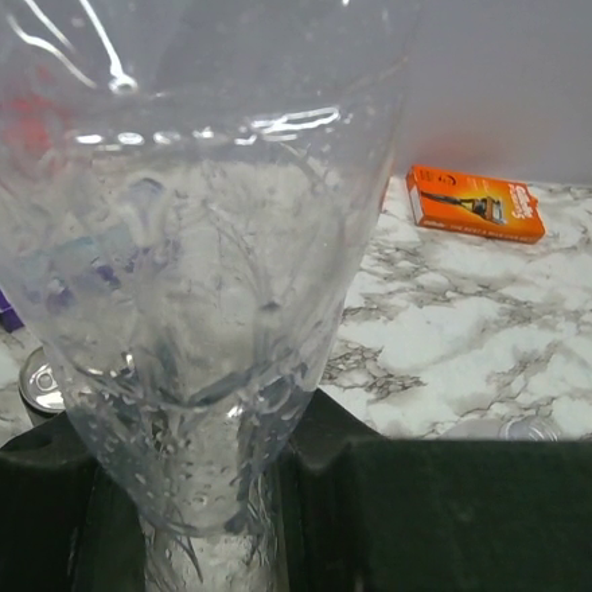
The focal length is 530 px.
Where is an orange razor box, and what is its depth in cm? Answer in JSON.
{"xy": [450, 201], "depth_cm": 71.3}
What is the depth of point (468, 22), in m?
0.592
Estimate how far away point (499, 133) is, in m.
0.730
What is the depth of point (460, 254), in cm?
68.5
